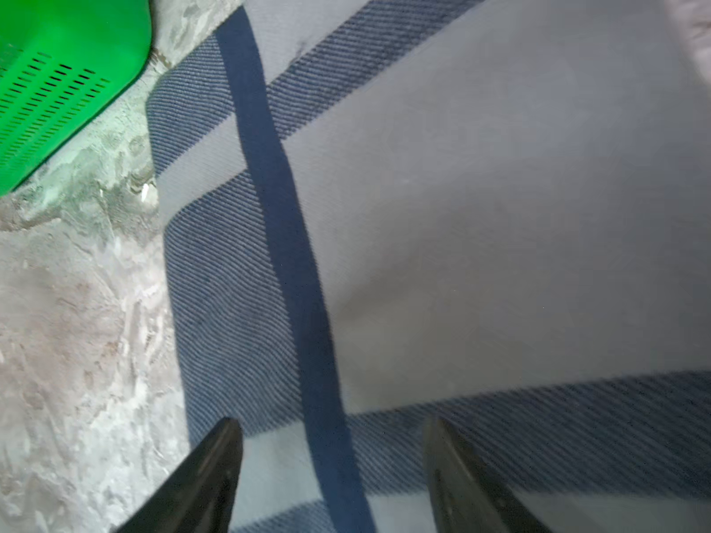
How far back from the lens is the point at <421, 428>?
Around 121 millimetres.
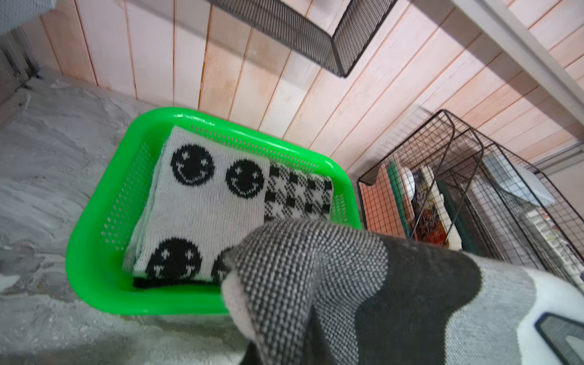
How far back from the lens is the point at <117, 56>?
Around 366 millimetres.
